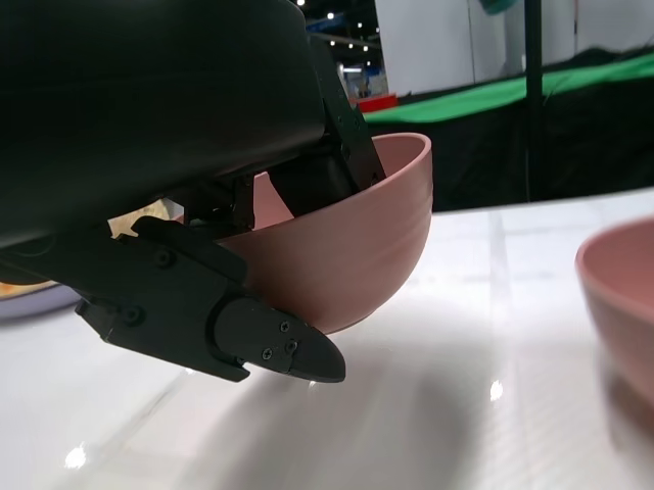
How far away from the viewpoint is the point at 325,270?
0.394ft

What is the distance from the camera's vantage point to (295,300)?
125mm

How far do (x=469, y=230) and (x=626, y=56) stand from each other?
31.53 inches

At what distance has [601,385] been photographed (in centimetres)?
16.9

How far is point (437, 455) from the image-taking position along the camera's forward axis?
14.9 cm

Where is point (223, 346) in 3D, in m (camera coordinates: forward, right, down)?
(0.097, -0.026, 0.024)

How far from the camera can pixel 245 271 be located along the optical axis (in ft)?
0.332

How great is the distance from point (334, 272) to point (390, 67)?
2.134 m

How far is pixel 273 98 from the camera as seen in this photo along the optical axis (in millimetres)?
78

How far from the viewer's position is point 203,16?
0.212 ft

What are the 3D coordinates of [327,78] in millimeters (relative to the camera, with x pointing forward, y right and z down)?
(109, -1, -45)

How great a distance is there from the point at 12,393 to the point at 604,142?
81.7 cm

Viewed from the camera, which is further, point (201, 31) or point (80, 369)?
point (80, 369)

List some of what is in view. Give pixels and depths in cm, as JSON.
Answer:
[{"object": "white table", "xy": [429, 409], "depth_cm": 17.2}, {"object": "pink bowl", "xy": [353, 250], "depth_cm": 12.0}]

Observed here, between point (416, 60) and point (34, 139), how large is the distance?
2159 mm

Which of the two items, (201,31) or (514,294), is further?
(514,294)

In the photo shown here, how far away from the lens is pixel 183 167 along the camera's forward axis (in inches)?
2.65

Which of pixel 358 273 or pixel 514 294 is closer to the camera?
pixel 358 273
